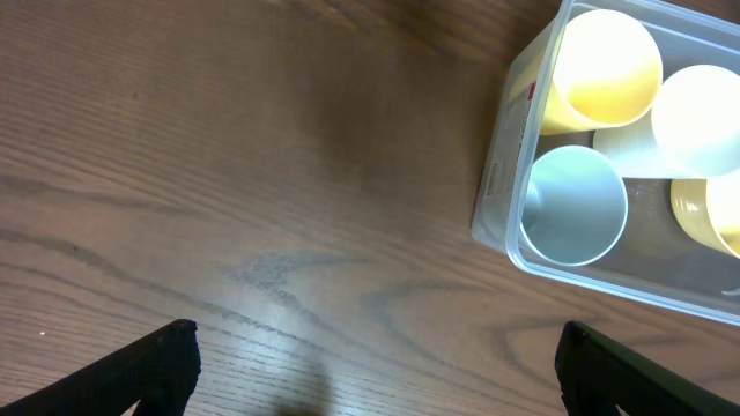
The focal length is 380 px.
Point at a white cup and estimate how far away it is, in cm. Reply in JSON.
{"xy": [574, 218], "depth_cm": 27.7}
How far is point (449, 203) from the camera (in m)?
0.318
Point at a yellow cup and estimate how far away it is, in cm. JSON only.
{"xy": [607, 75], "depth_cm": 26.5}
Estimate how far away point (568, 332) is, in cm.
8.9
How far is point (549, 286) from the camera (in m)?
0.329
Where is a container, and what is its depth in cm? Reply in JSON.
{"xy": [659, 269], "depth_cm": 33.8}
